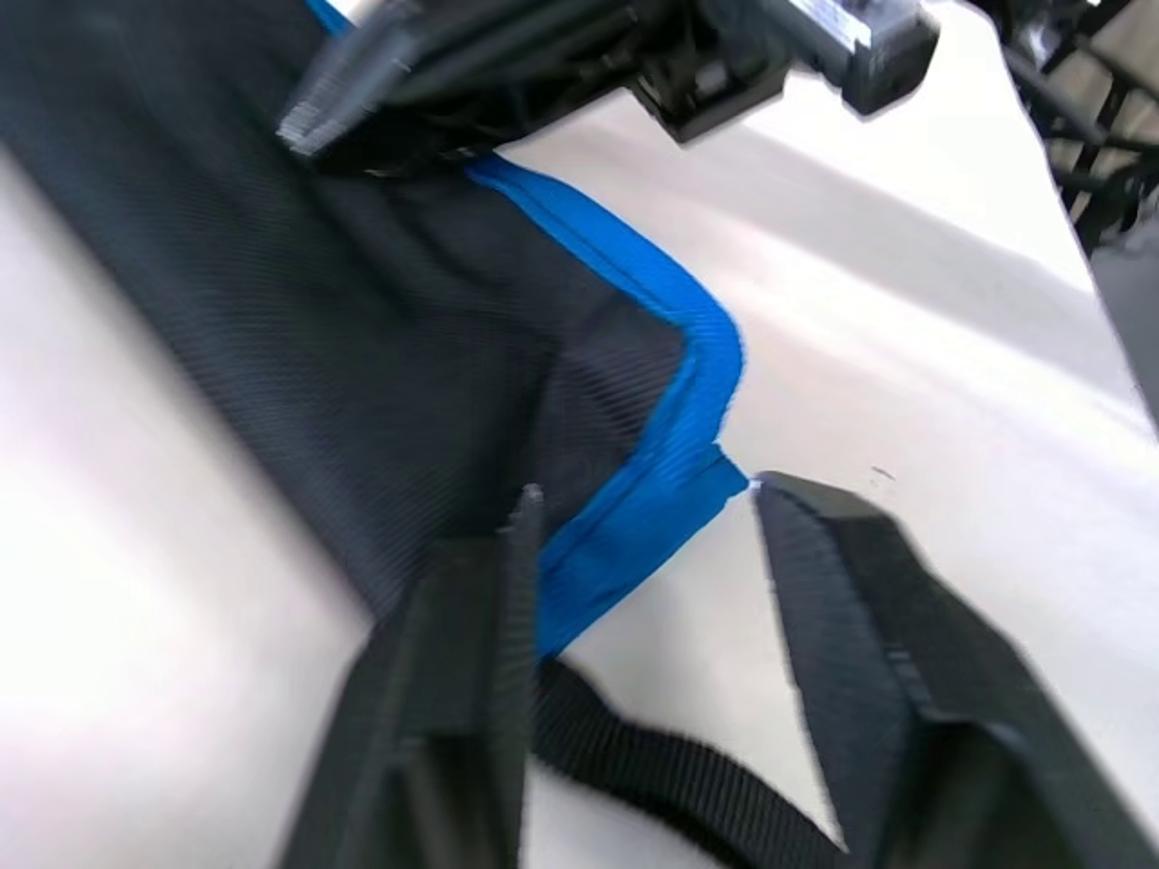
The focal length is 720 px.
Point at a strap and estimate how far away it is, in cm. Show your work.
Pixel: (678, 779)
Endpoints: (658, 820), (701, 744)
Span in the image = sqrt((701 - 658)^2 + (820 - 744)^2) = 87 px
Actual span: about 1.2 cm
Distance from the camera = focal length * actual span / span in the image = 720 * 1.2 / 87 = 9.9 cm
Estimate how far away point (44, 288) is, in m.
0.111
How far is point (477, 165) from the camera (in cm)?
15.5
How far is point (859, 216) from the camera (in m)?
0.255
